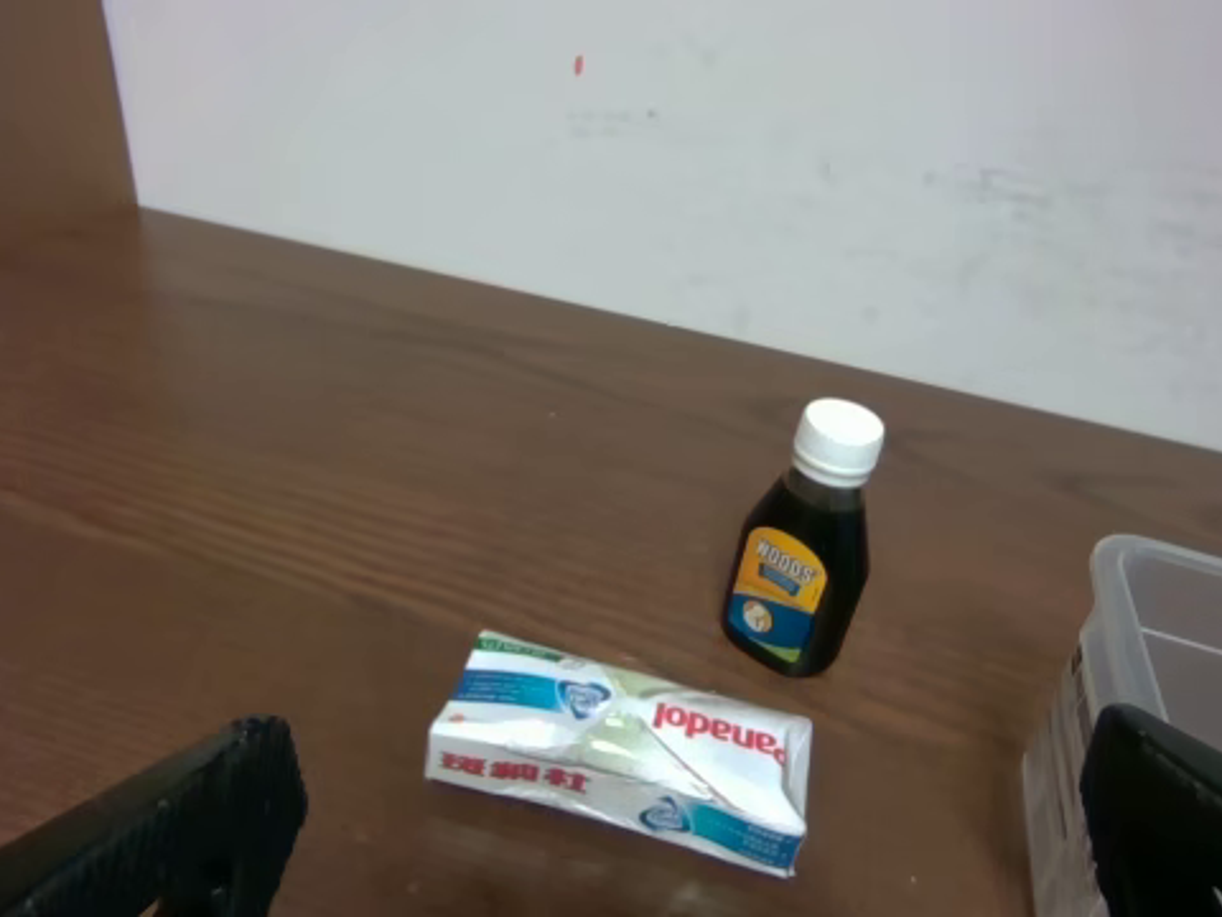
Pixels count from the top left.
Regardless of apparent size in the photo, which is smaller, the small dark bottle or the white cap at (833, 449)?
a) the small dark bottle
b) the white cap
b
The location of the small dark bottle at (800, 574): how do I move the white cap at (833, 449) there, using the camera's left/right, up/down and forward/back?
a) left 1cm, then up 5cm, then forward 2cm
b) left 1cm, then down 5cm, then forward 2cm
b
